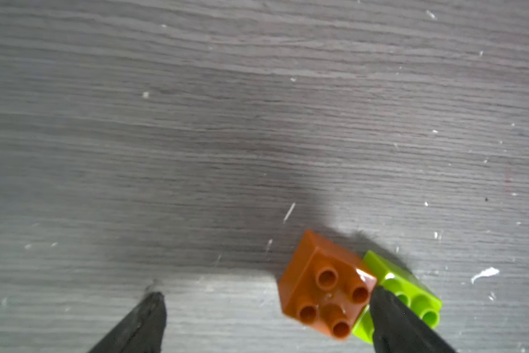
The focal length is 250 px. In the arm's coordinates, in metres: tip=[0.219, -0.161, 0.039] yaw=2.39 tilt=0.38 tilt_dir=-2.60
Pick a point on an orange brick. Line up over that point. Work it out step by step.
Orange brick: pixel (324, 285)
Going straight down, the gripper lands at: (259, 271)
Gap right in the picture ≈ 0.024 m
Gap up in the picture ≈ 0.005 m, after correcting for the viewing angle (in raw pixels, the point is below the landing spot)
Picture right, in the arm's axes = (cos(yaw), sin(yaw)) = (cos(2.39), sin(2.39)) = (-0.731, 0.683)
Picture up, in the arm's axes = (-sin(yaw), cos(yaw)) = (-0.683, -0.731)
Move = gap right × picture right + gap up × picture up = 0.024 × (-0.731, 0.683) + 0.005 × (-0.683, -0.731) = (-0.021, 0.013) m
Target = tip + move = (0.219, -0.161) + (-0.021, 0.013) = (0.198, -0.148) m
Distance to move = √((-0.021)² + 0.013²) = 0.025 m
Lined up to begin with (within 0.02 m)? 0.025 ≥ 0.02, so no
